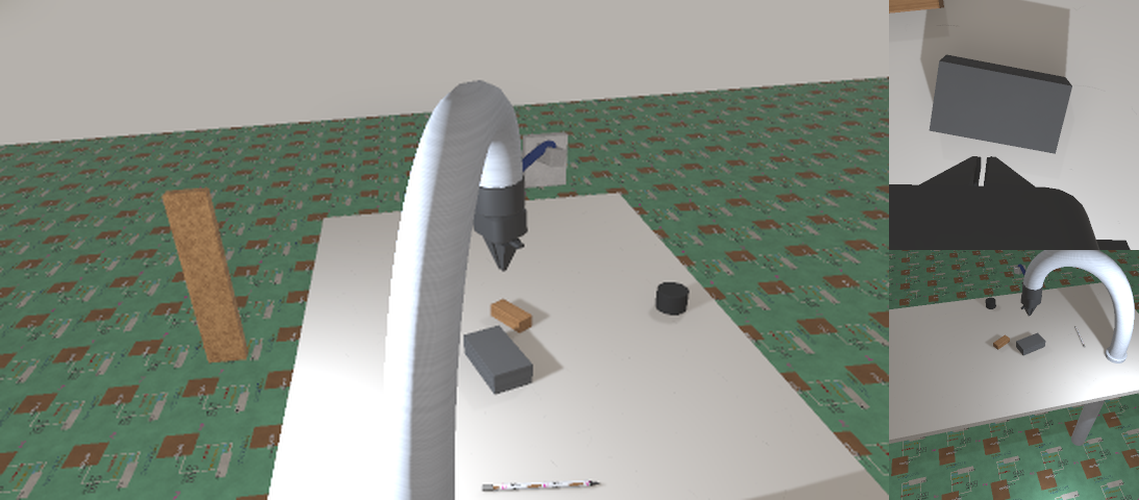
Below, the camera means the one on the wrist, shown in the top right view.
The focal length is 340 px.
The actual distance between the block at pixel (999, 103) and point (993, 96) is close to 0.008 meters.
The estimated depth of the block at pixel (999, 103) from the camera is 0.290 meters.
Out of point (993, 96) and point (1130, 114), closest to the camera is point (993, 96).
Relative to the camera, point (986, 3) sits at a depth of 0.294 meters.
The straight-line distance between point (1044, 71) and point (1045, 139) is 0.064 meters.
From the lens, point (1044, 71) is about 0.317 meters away.
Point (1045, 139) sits 0.303 meters from the camera.
